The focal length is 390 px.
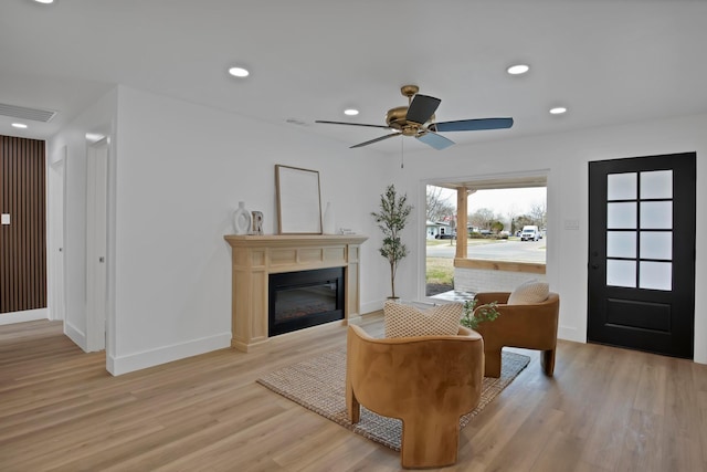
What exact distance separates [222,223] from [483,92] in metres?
2.83

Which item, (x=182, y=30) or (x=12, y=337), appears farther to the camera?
(x=12, y=337)

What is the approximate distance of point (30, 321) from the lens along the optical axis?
530cm

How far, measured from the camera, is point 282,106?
3.90 m

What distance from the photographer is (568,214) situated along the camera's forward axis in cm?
464

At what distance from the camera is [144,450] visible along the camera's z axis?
2273 mm

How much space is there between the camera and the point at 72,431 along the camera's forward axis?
8.13 feet

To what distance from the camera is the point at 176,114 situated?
3.72 metres

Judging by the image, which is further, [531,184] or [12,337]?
[531,184]

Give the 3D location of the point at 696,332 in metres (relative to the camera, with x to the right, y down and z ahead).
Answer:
(3.42, 0.96, 3.91)

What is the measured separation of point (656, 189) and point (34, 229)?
7691mm

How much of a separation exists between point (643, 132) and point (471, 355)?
3614mm

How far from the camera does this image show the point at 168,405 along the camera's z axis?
9.30 feet

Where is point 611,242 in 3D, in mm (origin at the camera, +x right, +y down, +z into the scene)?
(2904, 75, 4414)

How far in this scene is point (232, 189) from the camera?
420cm

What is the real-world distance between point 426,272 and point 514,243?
5.11 ft

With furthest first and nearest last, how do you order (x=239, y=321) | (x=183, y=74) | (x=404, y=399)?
1. (x=239, y=321)
2. (x=183, y=74)
3. (x=404, y=399)

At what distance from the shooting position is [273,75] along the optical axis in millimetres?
3100

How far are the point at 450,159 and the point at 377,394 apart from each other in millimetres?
4155

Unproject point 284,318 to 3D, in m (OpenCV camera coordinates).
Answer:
(-0.79, 0.95, 4.50)

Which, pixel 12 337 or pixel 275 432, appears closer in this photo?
pixel 275 432

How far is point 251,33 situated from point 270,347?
3.01 metres

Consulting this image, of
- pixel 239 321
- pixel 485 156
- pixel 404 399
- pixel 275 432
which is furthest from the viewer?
pixel 485 156
